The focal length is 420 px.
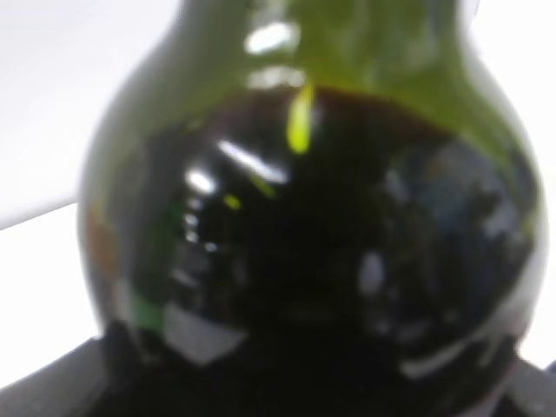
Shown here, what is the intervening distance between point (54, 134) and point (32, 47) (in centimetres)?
5.4

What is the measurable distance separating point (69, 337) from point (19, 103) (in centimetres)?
13.9

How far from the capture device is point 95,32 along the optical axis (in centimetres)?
26.4

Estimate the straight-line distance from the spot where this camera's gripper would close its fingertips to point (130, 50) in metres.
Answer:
0.23

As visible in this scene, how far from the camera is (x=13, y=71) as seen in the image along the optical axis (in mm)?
243

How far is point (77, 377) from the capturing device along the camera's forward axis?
71 mm

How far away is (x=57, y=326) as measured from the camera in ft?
0.73

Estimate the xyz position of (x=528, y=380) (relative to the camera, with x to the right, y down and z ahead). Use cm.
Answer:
(4.1, 3.1, 7.1)

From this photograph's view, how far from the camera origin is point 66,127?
0.28m

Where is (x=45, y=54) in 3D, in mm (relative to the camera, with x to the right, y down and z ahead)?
(-137, -82, 251)

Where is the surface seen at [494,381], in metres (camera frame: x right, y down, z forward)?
(0.036, 0.031, 0.071)

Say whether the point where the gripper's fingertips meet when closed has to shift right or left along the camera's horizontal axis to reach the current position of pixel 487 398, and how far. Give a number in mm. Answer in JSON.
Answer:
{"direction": "right", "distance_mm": 30}

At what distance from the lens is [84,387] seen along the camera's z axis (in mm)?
68

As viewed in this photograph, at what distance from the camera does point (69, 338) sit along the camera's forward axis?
21.6 cm

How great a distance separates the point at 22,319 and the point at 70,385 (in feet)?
0.61

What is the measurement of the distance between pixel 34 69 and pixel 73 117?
0.04 m

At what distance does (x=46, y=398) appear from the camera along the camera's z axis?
64mm

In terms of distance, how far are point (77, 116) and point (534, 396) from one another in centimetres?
28.5

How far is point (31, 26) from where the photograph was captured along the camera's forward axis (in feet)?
0.79

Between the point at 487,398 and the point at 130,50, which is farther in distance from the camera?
the point at 130,50
